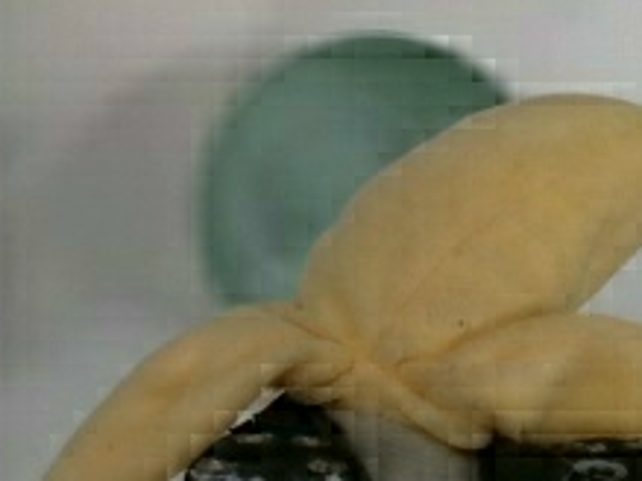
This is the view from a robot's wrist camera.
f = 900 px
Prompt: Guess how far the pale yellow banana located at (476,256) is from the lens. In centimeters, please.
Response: Around 15.6 cm.

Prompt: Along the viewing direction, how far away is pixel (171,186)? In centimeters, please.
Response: Around 36.3 cm.

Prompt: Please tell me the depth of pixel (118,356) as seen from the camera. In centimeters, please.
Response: Around 35.3 cm.

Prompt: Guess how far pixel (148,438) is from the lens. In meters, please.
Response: Around 0.140 m.

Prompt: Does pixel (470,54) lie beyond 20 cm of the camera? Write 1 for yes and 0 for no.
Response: 1

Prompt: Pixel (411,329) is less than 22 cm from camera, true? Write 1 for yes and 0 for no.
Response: 1

